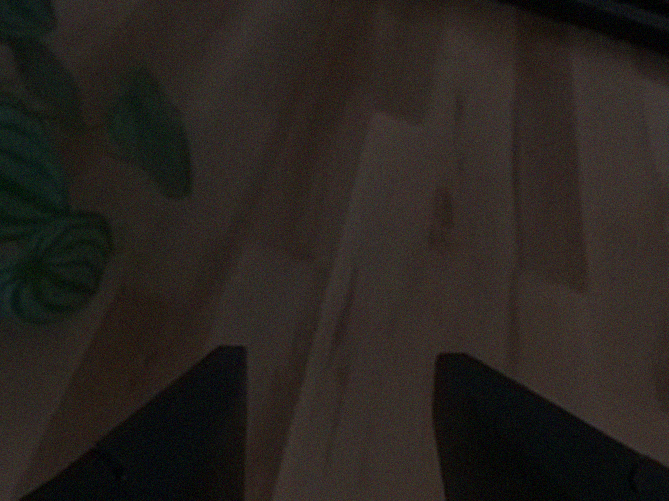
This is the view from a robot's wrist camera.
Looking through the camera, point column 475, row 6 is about 63 centimetres away.
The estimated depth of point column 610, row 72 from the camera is 61 centimetres.
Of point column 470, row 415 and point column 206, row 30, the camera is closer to point column 470, row 415.
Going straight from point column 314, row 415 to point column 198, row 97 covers 21 centimetres.
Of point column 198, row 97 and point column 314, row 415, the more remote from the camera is point column 198, row 97.
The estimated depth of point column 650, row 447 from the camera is 36 centimetres.
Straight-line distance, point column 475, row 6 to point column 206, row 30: 23 centimetres.
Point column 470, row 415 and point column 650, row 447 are 31 centimetres apart.
